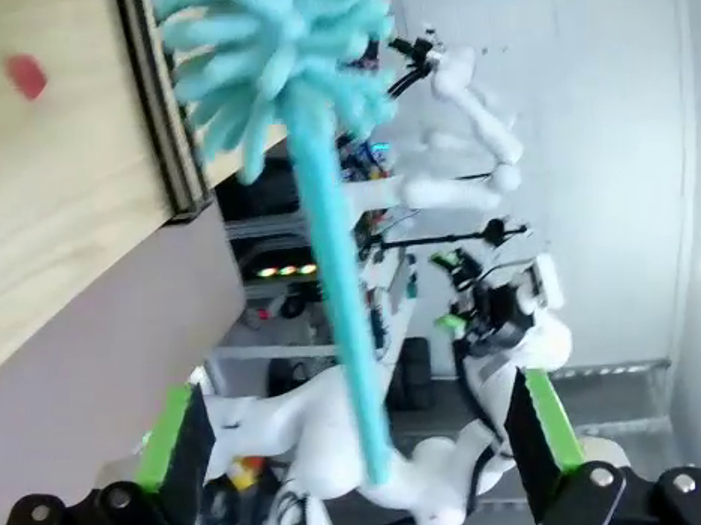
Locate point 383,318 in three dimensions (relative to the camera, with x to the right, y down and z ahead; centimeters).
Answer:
(14.7, 25.2, 242.3)

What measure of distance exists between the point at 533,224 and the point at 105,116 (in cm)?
349.9

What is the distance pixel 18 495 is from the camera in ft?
1.710

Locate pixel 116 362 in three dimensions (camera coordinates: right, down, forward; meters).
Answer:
(-0.337, 0.144, 0.727)

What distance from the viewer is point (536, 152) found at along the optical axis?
3.284 metres

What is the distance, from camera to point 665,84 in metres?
2.871

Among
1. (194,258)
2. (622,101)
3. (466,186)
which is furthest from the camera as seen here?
(622,101)

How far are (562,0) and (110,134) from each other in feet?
10.783

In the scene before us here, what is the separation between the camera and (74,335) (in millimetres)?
651

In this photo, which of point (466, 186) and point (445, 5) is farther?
point (445, 5)

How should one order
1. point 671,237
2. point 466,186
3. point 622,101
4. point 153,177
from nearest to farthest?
point 153,177, point 466,186, point 622,101, point 671,237

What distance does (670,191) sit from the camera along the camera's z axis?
315.6cm

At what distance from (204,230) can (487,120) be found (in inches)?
47.17

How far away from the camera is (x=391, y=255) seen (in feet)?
8.656

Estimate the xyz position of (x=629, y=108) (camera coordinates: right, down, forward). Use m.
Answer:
(1.744, -0.958, 3.008)

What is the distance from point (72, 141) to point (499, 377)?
2.307 ft

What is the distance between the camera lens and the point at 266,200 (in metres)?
2.408

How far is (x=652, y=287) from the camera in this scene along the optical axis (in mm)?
3485

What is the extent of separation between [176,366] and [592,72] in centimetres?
306.9

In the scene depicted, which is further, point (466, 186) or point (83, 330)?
point (466, 186)

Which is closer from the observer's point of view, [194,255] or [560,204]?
[194,255]

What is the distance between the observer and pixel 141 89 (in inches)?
11.83

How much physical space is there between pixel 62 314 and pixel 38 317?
1.541 ft
